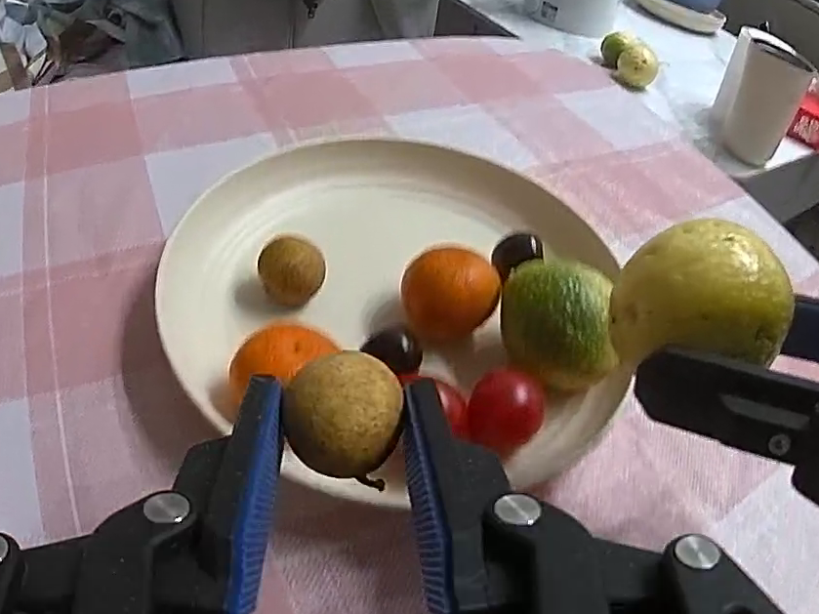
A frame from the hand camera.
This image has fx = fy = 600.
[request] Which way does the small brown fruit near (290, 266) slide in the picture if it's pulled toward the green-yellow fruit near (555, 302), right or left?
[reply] Right
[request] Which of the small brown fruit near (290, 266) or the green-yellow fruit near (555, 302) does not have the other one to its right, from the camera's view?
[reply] The green-yellow fruit
